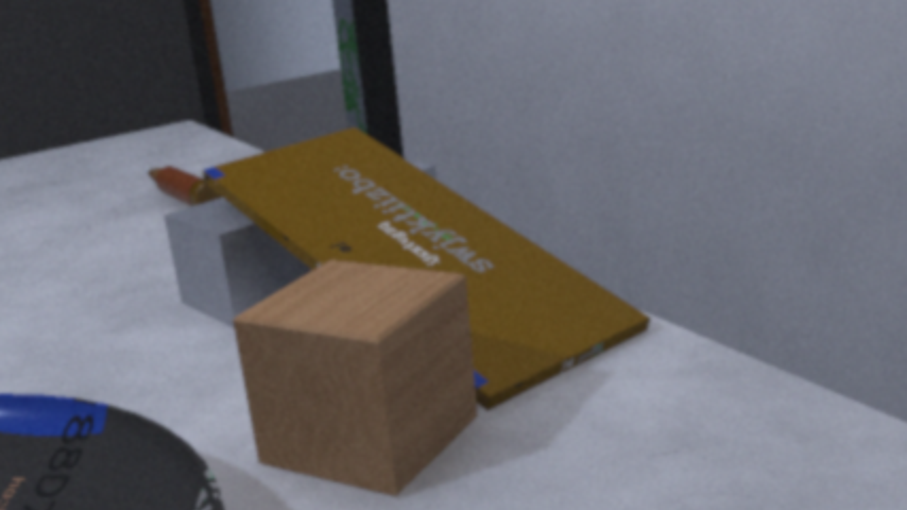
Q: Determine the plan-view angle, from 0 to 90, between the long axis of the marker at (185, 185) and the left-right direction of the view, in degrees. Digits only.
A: 53
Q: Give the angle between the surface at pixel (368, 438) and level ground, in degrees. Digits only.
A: 90
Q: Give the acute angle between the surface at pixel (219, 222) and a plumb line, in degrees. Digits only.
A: 89
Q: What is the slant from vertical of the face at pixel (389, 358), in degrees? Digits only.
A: 1
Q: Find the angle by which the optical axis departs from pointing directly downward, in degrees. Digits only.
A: 71
